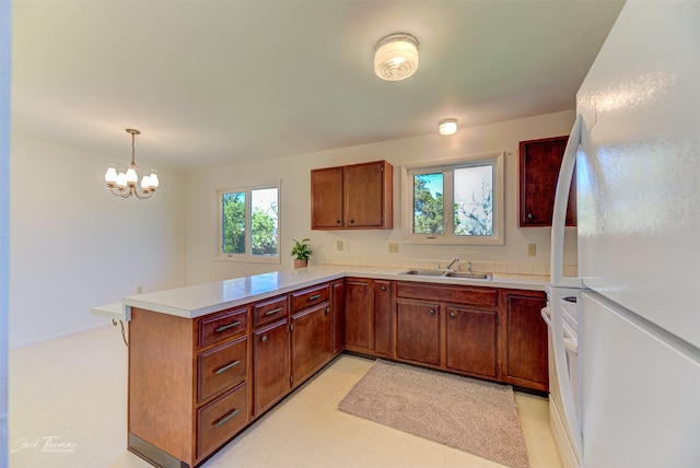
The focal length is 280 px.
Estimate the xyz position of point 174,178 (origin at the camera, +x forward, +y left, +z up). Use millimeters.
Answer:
(4695, 2908, 915)

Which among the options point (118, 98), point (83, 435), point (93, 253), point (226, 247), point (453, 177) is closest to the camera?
point (83, 435)

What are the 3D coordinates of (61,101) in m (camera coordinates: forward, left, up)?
(2.30, 2.34, 1.08)

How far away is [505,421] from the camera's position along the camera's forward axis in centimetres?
189

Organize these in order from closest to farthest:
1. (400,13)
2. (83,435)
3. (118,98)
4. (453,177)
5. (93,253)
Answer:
(400,13), (83,435), (118,98), (453,177), (93,253)

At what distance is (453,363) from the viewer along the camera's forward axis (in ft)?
7.93

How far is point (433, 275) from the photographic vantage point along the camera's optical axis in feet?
9.51

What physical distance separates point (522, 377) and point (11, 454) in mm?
3350

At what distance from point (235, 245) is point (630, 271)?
4673 millimetres

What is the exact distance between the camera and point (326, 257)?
3697mm

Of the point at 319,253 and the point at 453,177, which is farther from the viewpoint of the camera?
the point at 319,253

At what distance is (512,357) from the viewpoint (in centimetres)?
222

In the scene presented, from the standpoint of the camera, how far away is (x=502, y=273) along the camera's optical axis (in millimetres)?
2730

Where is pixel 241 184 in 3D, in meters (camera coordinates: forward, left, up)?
(4.42, 1.70, 0.78)

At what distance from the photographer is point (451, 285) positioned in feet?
7.94

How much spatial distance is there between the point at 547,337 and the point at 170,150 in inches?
177

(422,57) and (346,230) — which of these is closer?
(422,57)

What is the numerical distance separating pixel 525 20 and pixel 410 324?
88.8 inches

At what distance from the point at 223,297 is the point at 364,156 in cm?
238

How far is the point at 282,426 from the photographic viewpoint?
6.04ft

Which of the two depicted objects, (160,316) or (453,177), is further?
(453,177)

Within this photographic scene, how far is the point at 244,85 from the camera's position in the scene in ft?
6.90

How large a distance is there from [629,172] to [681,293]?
241 mm
